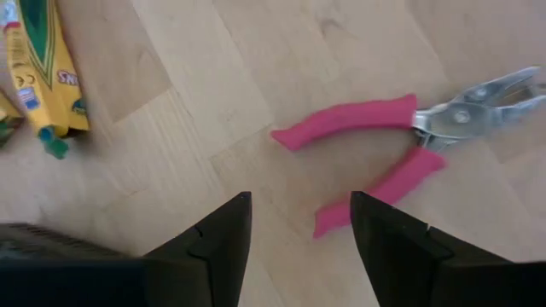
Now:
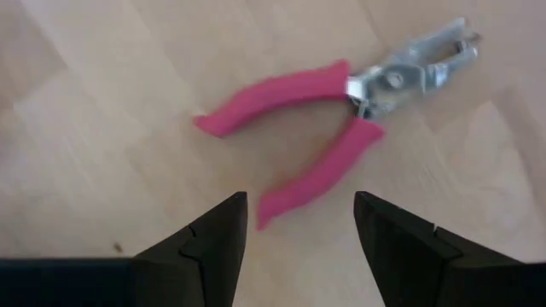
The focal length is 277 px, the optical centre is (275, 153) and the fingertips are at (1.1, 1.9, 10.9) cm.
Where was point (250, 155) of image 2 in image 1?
[319, 170]
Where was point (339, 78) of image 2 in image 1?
[407, 110]
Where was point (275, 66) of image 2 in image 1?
[349, 96]
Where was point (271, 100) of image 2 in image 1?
[343, 123]
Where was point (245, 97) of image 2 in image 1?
[319, 118]
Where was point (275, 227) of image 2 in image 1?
[331, 238]
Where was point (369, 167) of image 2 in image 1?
[431, 192]
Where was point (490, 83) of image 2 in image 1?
out of view
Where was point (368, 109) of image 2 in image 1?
[433, 140]
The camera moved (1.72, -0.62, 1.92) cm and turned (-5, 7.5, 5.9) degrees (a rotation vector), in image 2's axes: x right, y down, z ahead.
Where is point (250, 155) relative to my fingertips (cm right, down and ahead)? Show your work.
Match in image 1: (319, 170)
Lens distortion: small
Corrected for the turn = (319, 170) rotated by (5, -7.5, -5.9) degrees = (283, 143)
Disparity in x = 283 − 250 = 33 px
Pixels from centre = 283 − 275 = 8 px
Depth = (focal length × move right − pixels from centre × move ahead) ÷ disparity = (277 × 1.72 − 8 × 1.92) ÷ 33 = (476.44 − 15.36) ÷ 33 = 461.08 ÷ 33 = 14.0 cm
Right of the camera = (x − centre x) × depth ÷ focal length = (250 − 275) × 14.0 ÷ 277 = -1.3 cm
Down from the camera = (y − centre y) × depth ÷ focal length = (155 − 153) × 14.0 ÷ 277 = 0.1 cm
From the fingertips = (right, down, depth) − fingertips = (-1.3, 0.1, 14.0) − (1.1, 1.9, 10.9) = (-2.4, -1.8, 3.1) cm
If I closed now, would that point be between the fingertips? no
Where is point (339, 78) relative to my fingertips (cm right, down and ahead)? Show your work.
Match in image 1: (407, 110)
Lens distortion: small
Corrected for the turn = (407, 110) rotated by (5, -7.5, -5.9) degrees = (361, 76)
Disparity in x = 361 − 339 = 22 px
Pixels from centre = 361 − 275 = 86 px
Depth = (focal length × move right − pixels from centre × move ahead) ÷ disparity = (277 × 1.72 − 86 × 1.92) ÷ 22 = (476.44 − 165.12) ÷ 22 = 311.32 ÷ 22 = 14.2 cm
Right of the camera = (x − centre x) × depth ÷ focal length = (339 − 275) × 14.2 ÷ 277 = 3.3 cm
Down from the camera = (y − centre y) × depth ÷ focal length = (78 − 153) × 14.2 ÷ 277 = -3.8 cm
From the fingertips = (right, down, depth) − fingertips = (3.3, -3.8, 14.2) − (1.1, 1.9, 10.9) = (2.2, -5.7, 3.3) cm
If I closed now, would that point be between the fingertips? no
